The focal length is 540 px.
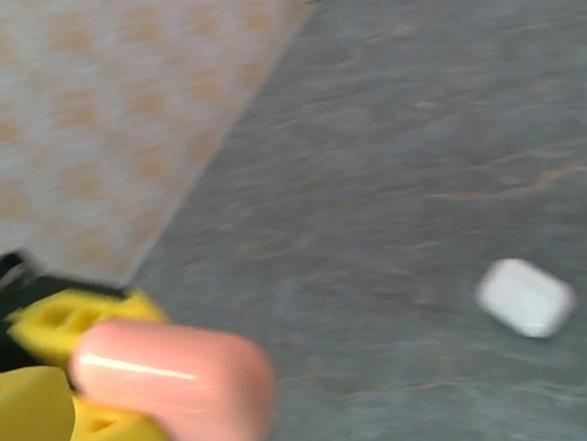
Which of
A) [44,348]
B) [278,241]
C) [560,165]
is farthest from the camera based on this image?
[278,241]

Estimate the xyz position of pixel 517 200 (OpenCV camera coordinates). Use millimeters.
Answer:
(187, -16, 433)

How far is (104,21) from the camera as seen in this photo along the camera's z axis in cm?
69.5

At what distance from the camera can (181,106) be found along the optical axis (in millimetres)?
794

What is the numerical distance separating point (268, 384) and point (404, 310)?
305mm

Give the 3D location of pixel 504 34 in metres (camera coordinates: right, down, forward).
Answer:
(0.221, -0.195, 0.535)

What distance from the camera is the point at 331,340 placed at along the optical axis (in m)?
0.477

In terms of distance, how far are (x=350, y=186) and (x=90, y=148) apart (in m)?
0.375

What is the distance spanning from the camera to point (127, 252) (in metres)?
0.798

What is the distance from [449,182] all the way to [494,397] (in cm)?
19.5

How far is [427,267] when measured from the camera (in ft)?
1.490

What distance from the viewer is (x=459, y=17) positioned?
59.0cm

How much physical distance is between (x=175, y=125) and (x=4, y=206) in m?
0.247

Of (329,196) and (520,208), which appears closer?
(520,208)

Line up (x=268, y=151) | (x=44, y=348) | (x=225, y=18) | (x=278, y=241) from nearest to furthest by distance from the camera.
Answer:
(x=44, y=348), (x=278, y=241), (x=268, y=151), (x=225, y=18)

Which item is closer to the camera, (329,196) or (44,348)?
(44,348)

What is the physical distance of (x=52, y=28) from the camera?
0.659 m

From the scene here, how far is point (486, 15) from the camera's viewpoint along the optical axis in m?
0.565

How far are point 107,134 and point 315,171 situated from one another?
0.312 meters

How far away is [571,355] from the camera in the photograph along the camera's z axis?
0.353m

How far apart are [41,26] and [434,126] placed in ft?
1.582

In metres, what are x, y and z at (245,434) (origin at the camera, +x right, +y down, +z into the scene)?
(-0.014, 0.063, 0.163)

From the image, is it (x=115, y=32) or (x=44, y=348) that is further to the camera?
(x=115, y=32)
